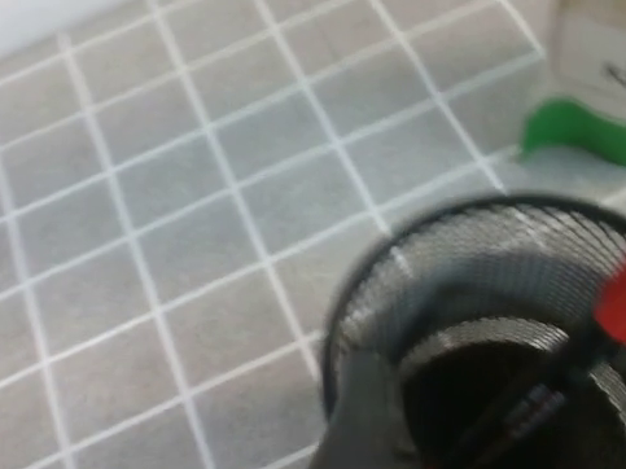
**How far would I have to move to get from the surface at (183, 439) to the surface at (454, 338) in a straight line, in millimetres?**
Roughly 107 millimetres.

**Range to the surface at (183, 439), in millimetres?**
Approximately 285 millimetres.

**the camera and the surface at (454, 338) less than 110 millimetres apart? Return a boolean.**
False

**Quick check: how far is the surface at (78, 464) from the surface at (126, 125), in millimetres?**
It's about 157 millimetres.

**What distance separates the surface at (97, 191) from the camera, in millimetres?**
Looks like 350 millimetres.

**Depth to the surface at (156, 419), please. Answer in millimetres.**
Its depth is about 291 millimetres.

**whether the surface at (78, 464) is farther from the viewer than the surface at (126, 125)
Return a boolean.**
False

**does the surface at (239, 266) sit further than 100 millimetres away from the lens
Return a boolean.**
True

